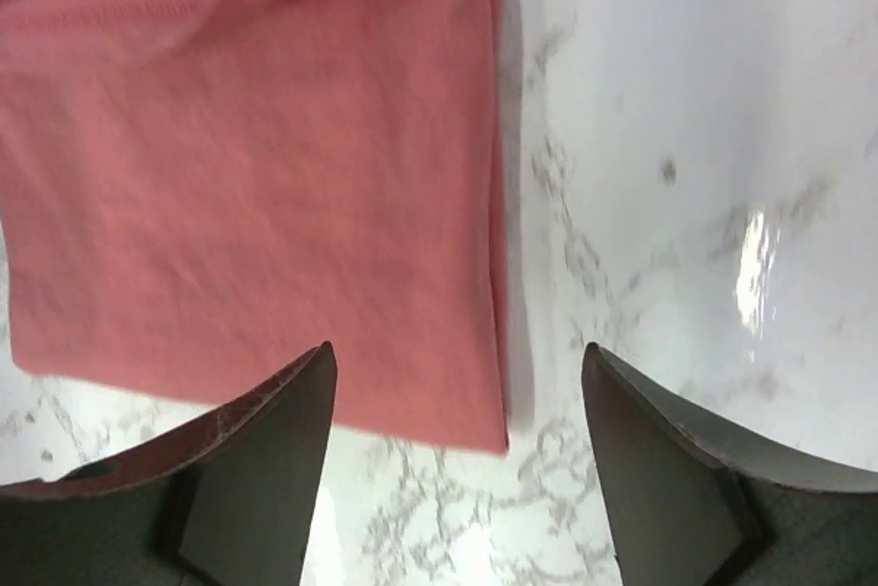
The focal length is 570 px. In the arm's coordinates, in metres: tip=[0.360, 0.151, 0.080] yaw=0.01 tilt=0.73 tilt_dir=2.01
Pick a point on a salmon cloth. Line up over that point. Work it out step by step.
Salmon cloth: pixel (252, 145)
Spot straight below the gripper: (522, 302)
Error right in the image ≈ -0.101 m
Error up in the image ≈ 0.058 m
Image right, in the arm's axes = (cos(yaw), sin(yaw)) = (cos(0.01), sin(0.01)) = (1.000, 0.010)
Image up, in the arm's axes = (-sin(yaw), cos(yaw)) = (-0.010, 1.000)
Move = error right * image right + error up * image up = -0.101 * (1.000, 0.010) + 0.058 * (-0.010, 1.000) = (-0.102, 0.057) m
Target = tip + move = (0.360, 0.151) + (-0.102, 0.057) = (0.258, 0.208) m
Length of the move = sqrt((-0.102)^2 + 0.057^2) = 0.117 m
Lined up before moving (within 0.02 m)? 0.117 >= 0.02, so no
